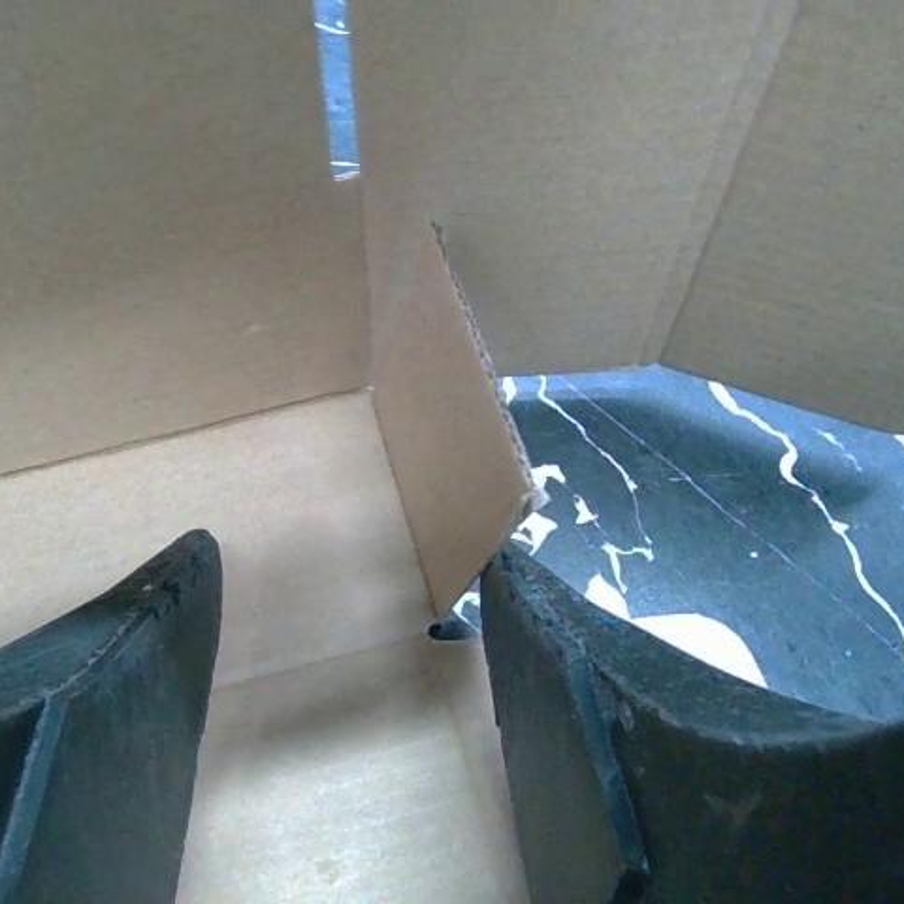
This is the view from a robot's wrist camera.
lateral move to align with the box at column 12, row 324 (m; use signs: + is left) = 0.06
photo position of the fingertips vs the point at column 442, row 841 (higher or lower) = higher
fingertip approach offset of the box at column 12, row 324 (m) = 0.03
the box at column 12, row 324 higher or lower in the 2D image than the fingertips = higher
